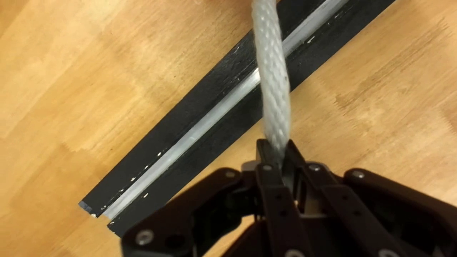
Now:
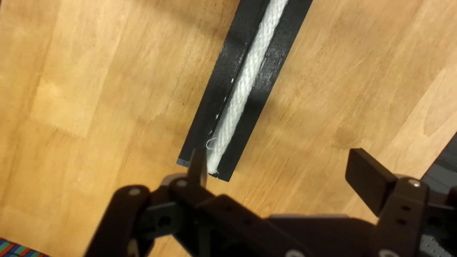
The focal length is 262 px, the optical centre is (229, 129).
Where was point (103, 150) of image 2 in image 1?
[17, 157]
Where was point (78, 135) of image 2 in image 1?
out of view
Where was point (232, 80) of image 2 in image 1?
[151, 162]
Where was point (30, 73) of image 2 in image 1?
out of view
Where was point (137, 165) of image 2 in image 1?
[46, 184]
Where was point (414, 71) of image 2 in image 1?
hidden
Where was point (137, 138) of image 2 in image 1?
[55, 161]
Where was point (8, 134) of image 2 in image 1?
out of view
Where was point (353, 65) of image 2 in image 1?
hidden
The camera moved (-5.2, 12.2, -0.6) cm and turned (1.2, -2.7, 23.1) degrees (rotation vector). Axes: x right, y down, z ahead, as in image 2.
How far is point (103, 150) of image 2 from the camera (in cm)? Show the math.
Same point in image 1: (17, 157)
Lens distortion: small
Without the rotation = (17, 157) rotated by (-1.2, 2.7, -23.1) degrees = (63, 238)
Shift in y = 238 − 150 = 88 px
Pixels from centre = 238 − 129 = 109 px
Depth = (focal length × move down − pixels from centre × move ahead) / shift = (262 × 12.2 − 109 × (-0.6)) / 88 = (3196.4 − (-65.4)) / 88 = 3261.8 / 88 = 37.1 cm
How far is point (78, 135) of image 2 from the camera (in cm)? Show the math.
Same point in image 1: out of view, so can't triangulate
Depth ≈ 36.4 cm
